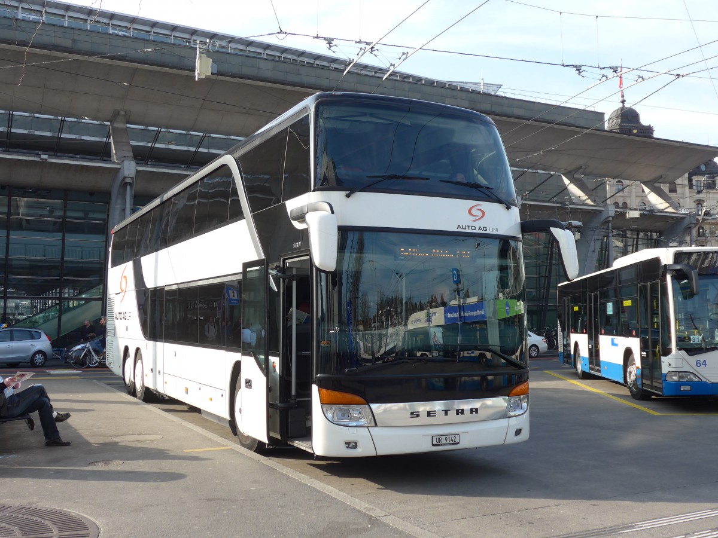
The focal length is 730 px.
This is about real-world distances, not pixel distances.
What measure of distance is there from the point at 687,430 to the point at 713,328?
2603 millimetres

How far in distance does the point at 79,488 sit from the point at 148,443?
8.92 ft

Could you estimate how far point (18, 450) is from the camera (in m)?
9.56

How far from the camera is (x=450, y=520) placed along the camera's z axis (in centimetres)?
622

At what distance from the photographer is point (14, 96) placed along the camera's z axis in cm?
2728

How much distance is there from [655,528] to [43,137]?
104 ft

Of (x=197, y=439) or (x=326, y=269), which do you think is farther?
(x=197, y=439)

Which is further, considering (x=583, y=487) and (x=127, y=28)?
(x=127, y=28)

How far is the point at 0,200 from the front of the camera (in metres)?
32.7

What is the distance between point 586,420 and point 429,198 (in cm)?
677

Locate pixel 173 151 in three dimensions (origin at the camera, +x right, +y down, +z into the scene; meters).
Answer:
(-8.74, -5.53, 34.28)

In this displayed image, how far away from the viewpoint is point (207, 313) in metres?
11.0

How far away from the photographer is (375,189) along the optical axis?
7.68 metres

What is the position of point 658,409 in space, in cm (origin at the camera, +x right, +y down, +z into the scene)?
(593, 278, 1443)

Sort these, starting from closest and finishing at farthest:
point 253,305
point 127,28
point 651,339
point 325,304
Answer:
point 325,304, point 253,305, point 651,339, point 127,28

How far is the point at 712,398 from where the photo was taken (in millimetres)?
15703

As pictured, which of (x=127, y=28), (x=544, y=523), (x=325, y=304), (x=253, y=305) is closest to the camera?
(x=544, y=523)

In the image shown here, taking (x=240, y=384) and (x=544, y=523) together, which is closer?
(x=544, y=523)

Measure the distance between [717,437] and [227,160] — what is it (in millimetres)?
8329

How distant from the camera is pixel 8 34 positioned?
24891mm

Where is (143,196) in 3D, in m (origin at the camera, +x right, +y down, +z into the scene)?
(-10.55, -3.55, 35.62)

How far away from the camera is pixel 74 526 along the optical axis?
19.6 feet

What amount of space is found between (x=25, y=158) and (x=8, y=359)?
8.20 m
